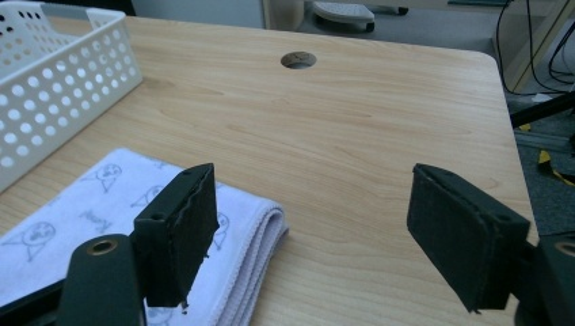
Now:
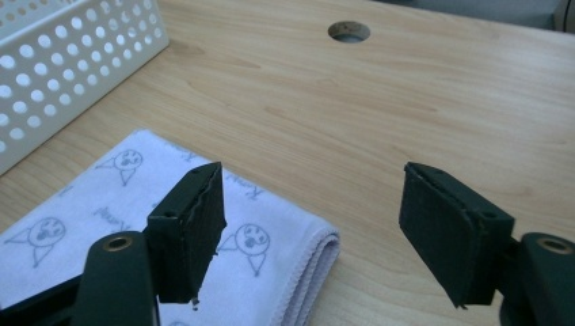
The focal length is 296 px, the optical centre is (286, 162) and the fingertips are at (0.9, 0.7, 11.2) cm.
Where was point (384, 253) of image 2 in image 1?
[328, 229]
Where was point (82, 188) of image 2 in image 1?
[69, 197]
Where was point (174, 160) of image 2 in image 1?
[149, 169]
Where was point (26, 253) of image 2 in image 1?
[21, 251]
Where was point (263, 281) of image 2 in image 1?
[224, 253]
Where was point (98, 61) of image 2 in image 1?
[79, 97]
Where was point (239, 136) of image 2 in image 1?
[205, 150]
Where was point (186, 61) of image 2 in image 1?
[158, 94]
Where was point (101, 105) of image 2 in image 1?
[82, 135]
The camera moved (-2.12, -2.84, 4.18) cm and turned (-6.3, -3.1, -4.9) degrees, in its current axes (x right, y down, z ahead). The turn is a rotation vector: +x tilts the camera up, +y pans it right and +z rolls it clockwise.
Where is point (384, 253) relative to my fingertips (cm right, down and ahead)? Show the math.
Same point in image 1: (328, 229)
Lens distortion: small
Without the rotation = (328, 229) rotated by (6.3, 3.1, 4.9) degrees = (339, 200)
Parallax in y = 200 - 253 = -53 px
Pixels from centre = 200 - 162 = 38 px
Depth = (focal length * move down - pixels from centre * move ahead) / parallax = (296 * (-2.84) - 38 * 4.18) / (-53) = (-840.64 - 158.84) / (-53) = -999.48 / (-53) = 18.9 cm
Right of the camera = (x - centre x) * depth / focal length = (384 - 286) * 18.9 / 296 = 6.3 cm
Down from the camera = (y - centre y) * depth / focal length = (253 - 162) * 18.9 / 296 = 5.8 cm
Offset = (right, down, depth) - fingertips = (6.3, 5.8, 18.9) - (0.9, 0.7, 11.2) = (5.4, 5.1, 7.7) cm
Between the fingers? no
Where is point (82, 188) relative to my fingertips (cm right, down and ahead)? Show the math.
Same point in image 1: (69, 197)
Lens distortion: small
Without the rotation = (69, 197) rotated by (6.3, 3.1, 4.9) degrees = (93, 146)
Parallax in y = 146 - 188 = -42 px
Pixels from centre = 146 - 162 = -16 px
Depth = (focal length * move down - pixels from centre * move ahead) / parallax = (296 * (-2.84) - (-16) * 4.18) / (-42) = (-840.64 - (-66.88)) / (-42) = -773.76 / (-42) = 18.4 cm
Right of the camera ≈ -12.9 cm
Down from the camera ≈ 1.6 cm
Offset = (right, down, depth) - fingertips = (-12.9, 1.6, 18.4) - (0.9, 0.7, 11.2) = (-13.8, 0.9, 7.2) cm
Between the fingers? no
